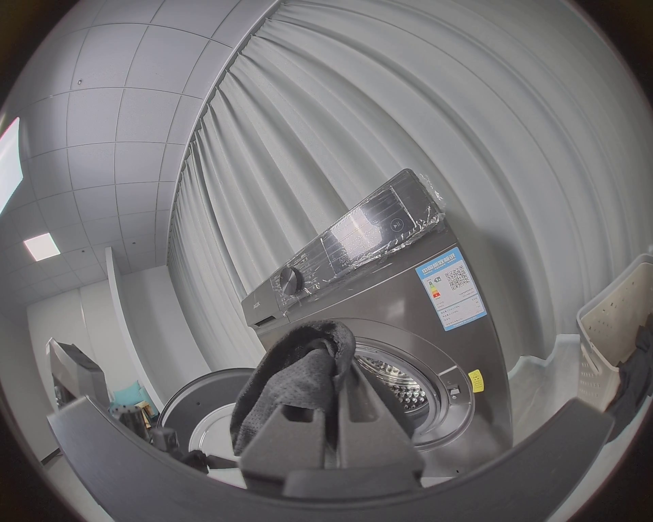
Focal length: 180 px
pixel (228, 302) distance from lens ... 1498 millimeters
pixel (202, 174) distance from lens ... 1458 millimeters
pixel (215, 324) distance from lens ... 1901 millimeters
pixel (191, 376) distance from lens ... 2537 millimeters
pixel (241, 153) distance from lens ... 1080 millimeters
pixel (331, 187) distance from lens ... 848 millimeters
